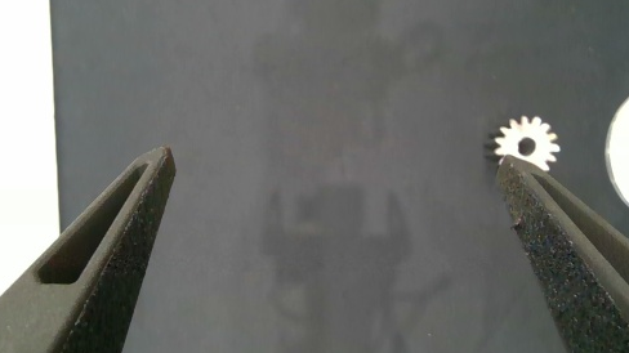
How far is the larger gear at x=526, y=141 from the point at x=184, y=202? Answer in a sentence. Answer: In the real scene, the larger gear at x=526, y=141 and the point at x=184, y=202 are separated by 0.315 m, point to point.
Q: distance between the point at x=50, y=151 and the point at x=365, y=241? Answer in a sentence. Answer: A straight line from the point at x=50, y=151 to the point at x=365, y=241 would be 0.321 m long.
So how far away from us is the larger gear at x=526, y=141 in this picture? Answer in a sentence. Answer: Measured from the camera, the larger gear at x=526, y=141 is 0.365 m away.
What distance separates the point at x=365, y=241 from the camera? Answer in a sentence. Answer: The camera's distance to the point at x=365, y=241 comes out to 0.392 m.
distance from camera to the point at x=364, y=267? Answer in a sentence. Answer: In this image, the depth of the point at x=364, y=267 is roughly 0.392 m.
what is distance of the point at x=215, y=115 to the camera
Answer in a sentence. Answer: The depth at the point at x=215, y=115 is 0.397 m.
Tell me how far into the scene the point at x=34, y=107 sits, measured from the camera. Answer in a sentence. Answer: Relative to the camera, the point at x=34, y=107 sits at a depth of 0.406 m.
